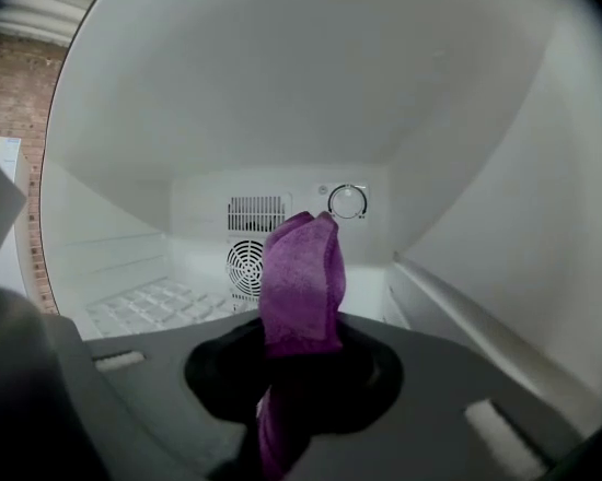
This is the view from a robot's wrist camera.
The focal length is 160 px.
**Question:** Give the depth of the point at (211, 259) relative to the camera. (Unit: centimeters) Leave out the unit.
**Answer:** 23.5

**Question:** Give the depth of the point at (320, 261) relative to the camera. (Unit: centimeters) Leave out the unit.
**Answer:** 9.6

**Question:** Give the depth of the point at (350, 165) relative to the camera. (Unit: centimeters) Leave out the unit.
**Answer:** 16.3

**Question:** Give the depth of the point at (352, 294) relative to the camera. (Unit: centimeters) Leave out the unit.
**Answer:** 19.1

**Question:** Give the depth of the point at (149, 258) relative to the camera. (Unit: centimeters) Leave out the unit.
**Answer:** 21.8

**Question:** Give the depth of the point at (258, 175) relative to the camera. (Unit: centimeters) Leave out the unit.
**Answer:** 19.6

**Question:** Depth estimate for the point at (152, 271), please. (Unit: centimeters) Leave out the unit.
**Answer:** 22.4

